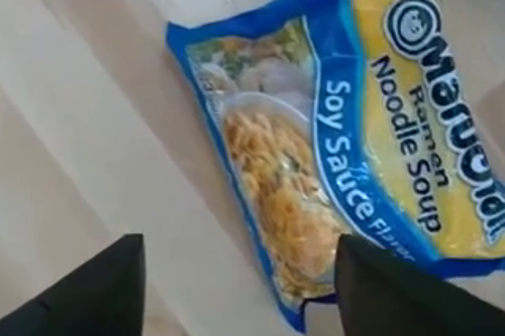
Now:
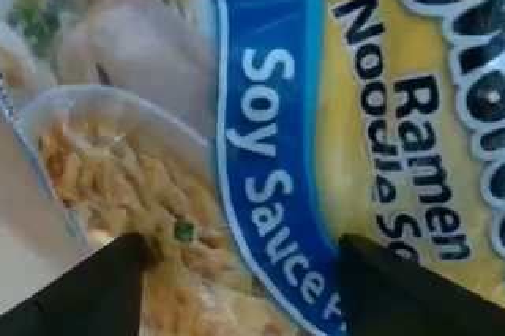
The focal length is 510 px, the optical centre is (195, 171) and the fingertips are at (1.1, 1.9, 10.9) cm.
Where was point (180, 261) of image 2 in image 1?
[290, 185]
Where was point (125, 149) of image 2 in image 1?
[267, 124]
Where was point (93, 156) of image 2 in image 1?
[251, 128]
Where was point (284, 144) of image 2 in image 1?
[346, 123]
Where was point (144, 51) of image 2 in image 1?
[280, 80]
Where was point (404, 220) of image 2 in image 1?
[422, 163]
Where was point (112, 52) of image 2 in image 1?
[266, 80]
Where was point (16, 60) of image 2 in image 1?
[222, 79]
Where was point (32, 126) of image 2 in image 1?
[223, 113]
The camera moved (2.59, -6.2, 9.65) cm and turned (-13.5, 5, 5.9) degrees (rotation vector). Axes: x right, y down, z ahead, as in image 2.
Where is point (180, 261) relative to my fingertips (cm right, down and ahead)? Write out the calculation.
Match in image 1: (290, 185)
Lens distortion: small
Corrected for the turn = (290, 185) rotated by (13.5, -5, -5.9) degrees = (241, 56)
Shift in y = 56 - 261 = -205 px
Pixels from centre = 56 - 171 = -115 px
Depth = (focal length * move down - pixels from centre * move ahead) / shift = (510 * (-6.2) - (-115) * 9.65) / (-205) = (-3162 - (-1109.75)) / (-205) = -2052.25 / (-205) = 10.0 cm
Right of the camera = (x - centre x) * depth / focal length = (180 - 195) * 10.0 / 510 = -0.3 cm
Down from the camera = (y - centre y) * depth / focal length = (261 - 171) * 10.0 / 510 = 1.8 cm
From the fingertips = (right, down, depth) - fingertips = (-0.3, 1.8, 10.0) - (1.1, 1.9, 10.9) = (-1.4, -0.1, -0.9) cm
Between the fingers? yes
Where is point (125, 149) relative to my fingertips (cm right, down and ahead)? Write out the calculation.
Match in image 1: (267, 124)
Lens distortion: small
Corrected for the turn = (267, 124) rotated by (13.5, -5, -5.9) degrees = (213, -7)
Shift in y = -7 - 149 = -156 px
Pixels from centre = -7 - 171 = -178 px
Depth = (focal length * move down - pixels from centre * move ahead) / shift = (510 * (-6.2) - (-178) * 9.65) / (-156) = (-3162 - (-1717.7)) / (-156) = -1444.3 / (-156) = 9.3 cm
Right of the camera = (x - centre x) * depth / focal length = (125 - 195) * 9.3 / 510 = -1.3 cm
Down from the camera = (y - centre y) * depth / focal length = (149 - 171) * 9.3 / 510 = -0.4 cm
From the fingertips = (right, down, depth) - fingertips = (-1.3, -0.4, 9.3) - (1.1, 1.9, 10.9) = (-2.4, -2.3, -1.6) cm
Between the fingers? no
